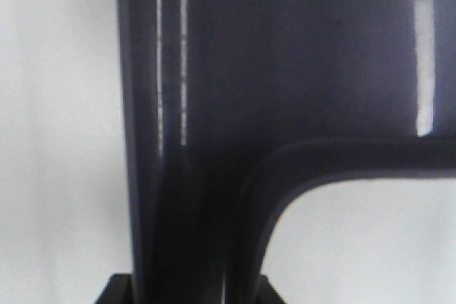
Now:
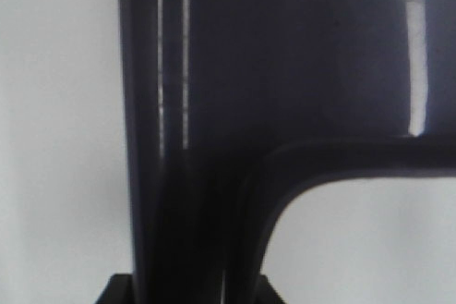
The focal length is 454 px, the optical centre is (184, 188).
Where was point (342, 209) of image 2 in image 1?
[358, 206]
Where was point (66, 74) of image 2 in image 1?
[41, 39]
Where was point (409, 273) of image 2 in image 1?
[427, 279]
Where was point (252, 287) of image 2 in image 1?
on the gripper
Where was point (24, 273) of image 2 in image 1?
out of view
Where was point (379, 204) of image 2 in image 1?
[400, 202]
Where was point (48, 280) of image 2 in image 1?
[20, 278]
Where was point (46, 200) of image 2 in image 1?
[17, 188]
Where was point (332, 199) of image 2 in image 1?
[347, 194]
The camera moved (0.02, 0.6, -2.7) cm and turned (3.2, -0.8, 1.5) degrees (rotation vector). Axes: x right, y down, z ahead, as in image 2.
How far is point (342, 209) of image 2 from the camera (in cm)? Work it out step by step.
In image 1: (358, 206)
Lens distortion: small
Corrected for the turn = (358, 206) rotated by (-3.2, 0.8, -1.5) degrees = (367, 227)
Parallax in x = 367 - 342 = 25 px
Pixels from centre = 367 - 184 = 183 px
Depth = (focal length * move right - pixels from centre * move ahead) / parallax = (454 * 0.02 - 183 * (-2.7)) / 25 = (9.08 - (-494.1)) / 25 = 503.18 / 25 = 20.1 cm
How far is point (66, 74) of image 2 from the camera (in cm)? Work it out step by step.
In image 1: (41, 39)
Lens distortion: small
Corrected for the turn = (41, 39) rotated by (-3.2, 0.8, -1.5) degrees = (47, 71)
Parallax in x = 47 - 66 = -19 px
Pixels from centre = 47 - 184 = -137 px
Depth = (focal length * move right - pixels from centre * move ahead) / parallax = (454 * 0.02 - (-137) * (-2.7)) / (-19) = (9.08 - 369.9) / (-19) = -360.82 / (-19) = 19.0 cm
